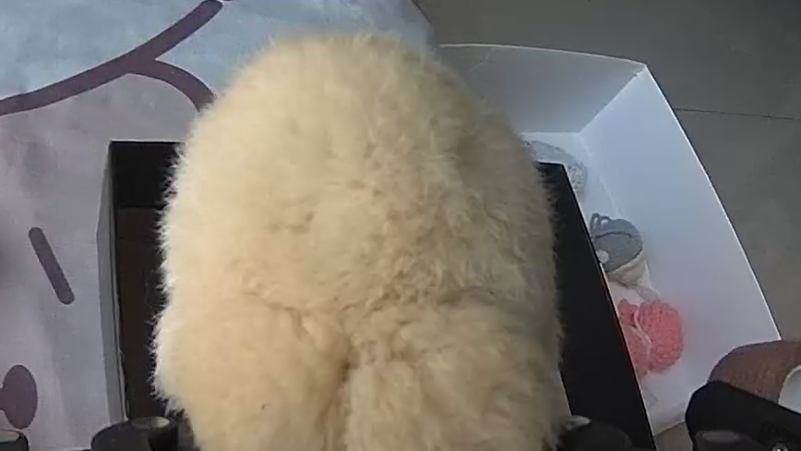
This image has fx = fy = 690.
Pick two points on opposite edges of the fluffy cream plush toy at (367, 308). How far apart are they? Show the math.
Physical size ~ 6.5 cm
Edges: (166, 307), (556, 309)
Size in the image = sqrt((556 - 166)**2 + (309 - 307)**2) = 390 px
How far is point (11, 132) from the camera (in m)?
0.280
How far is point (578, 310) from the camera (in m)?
0.290
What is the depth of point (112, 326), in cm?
21.0
